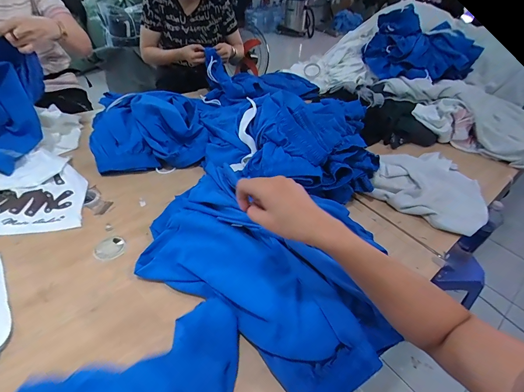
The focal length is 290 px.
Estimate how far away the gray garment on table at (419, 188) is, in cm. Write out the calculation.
Edges: (379, 164), (488, 213)
Real size ≈ 37.0 cm
Apparent size = sqrt((488 - 379)^2 + (213 - 164)^2) = 120 px
Depth = focal length * real size / apparent size = 290 * 37.0 / 120 = 89.4 cm
